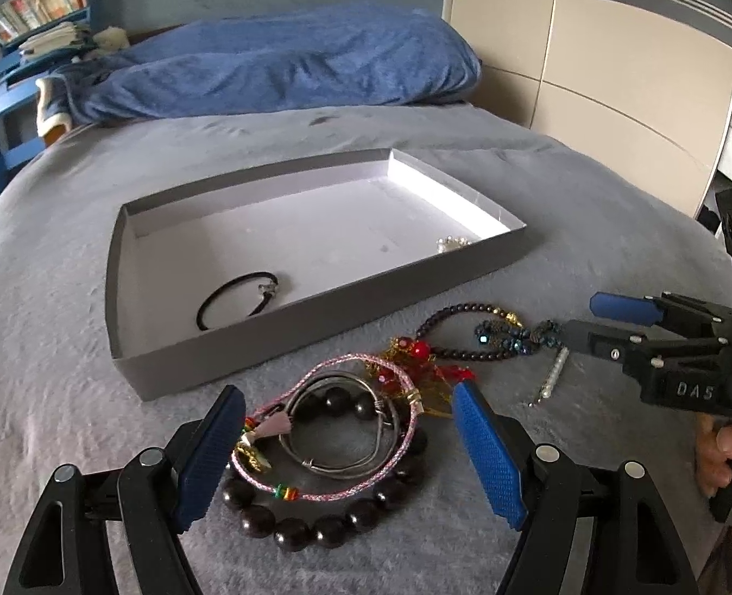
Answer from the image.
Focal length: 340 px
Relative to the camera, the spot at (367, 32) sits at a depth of 83.0 cm.
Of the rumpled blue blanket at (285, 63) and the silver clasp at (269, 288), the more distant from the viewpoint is the rumpled blue blanket.
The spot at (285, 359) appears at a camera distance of 17.4 cm.
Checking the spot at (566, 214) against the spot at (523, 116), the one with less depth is the spot at (566, 214).
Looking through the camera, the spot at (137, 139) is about 51.9 cm away.
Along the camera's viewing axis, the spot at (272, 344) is 16.4 cm out.
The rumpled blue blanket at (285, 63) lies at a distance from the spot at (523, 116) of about 118.3 cm.
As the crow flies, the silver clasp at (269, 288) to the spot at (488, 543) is 18.8 cm.
